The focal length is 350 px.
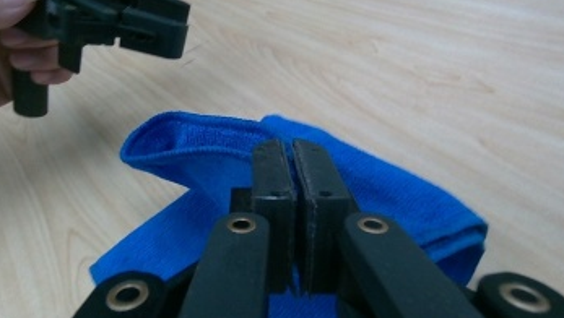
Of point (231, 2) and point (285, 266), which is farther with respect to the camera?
point (231, 2)

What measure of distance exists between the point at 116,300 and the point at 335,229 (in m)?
0.045

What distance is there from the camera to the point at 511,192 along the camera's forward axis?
0.207 meters

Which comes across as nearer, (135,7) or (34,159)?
(135,7)

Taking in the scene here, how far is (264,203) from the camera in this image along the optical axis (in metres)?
0.077

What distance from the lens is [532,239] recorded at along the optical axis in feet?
0.615

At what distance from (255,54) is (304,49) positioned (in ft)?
0.160

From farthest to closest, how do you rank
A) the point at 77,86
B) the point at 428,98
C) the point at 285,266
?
the point at 77,86
the point at 428,98
the point at 285,266

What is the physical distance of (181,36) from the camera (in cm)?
20.8

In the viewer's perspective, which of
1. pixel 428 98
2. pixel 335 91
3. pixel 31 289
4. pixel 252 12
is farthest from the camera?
pixel 252 12

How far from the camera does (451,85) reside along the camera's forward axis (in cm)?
27.4

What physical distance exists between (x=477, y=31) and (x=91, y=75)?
39.0cm

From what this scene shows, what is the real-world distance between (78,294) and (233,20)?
1.074 feet

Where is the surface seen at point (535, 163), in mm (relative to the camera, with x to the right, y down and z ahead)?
(148, 2, 217)

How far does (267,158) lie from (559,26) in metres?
0.329

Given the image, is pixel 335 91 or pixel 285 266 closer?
pixel 285 266

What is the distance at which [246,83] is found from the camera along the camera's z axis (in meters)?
0.319

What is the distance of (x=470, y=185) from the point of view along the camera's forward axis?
0.700 ft

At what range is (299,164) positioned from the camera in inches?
3.74

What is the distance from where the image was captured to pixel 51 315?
19.6 cm

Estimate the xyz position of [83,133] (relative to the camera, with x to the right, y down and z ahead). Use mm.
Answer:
(-181, -23, 308)

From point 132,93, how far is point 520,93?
32.7 cm

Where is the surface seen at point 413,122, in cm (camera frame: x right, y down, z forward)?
(9.2, -2.6, 25.4)
